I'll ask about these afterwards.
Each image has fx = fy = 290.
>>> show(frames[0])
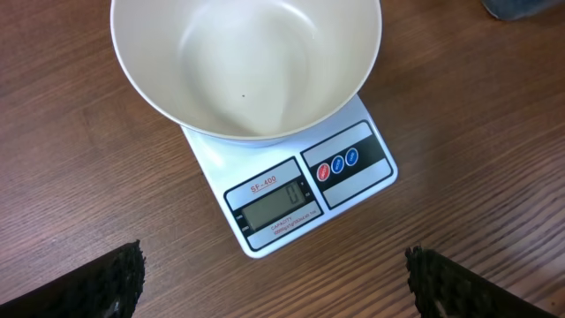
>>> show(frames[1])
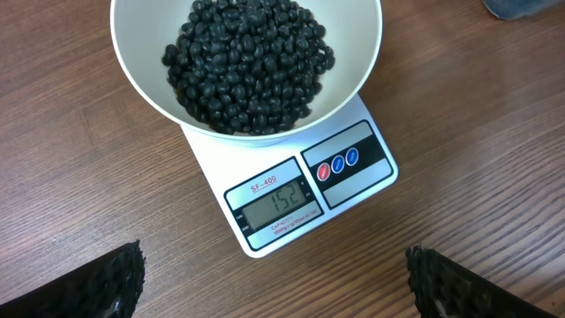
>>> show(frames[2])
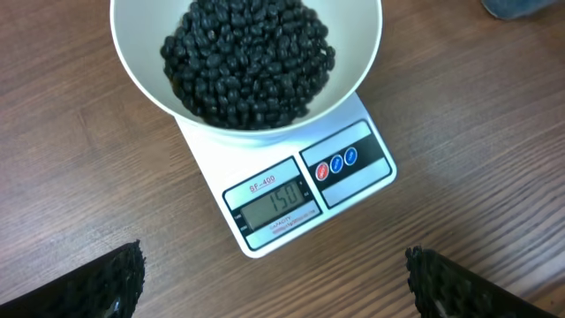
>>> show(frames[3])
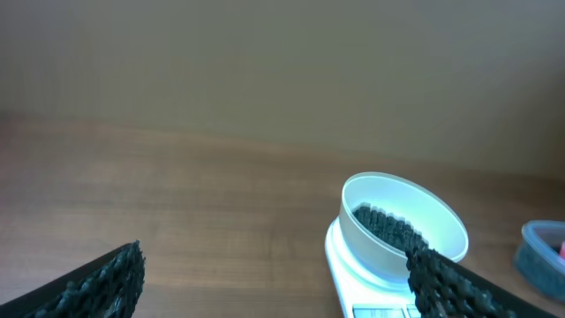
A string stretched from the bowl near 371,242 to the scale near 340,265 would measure 0.078 meters.
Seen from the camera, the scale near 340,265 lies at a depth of 0.383 meters.
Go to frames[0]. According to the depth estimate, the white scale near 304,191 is 0.243 meters from the camera.
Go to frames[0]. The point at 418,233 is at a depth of 0.263 meters.
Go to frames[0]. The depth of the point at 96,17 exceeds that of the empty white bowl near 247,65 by 0.042 meters.
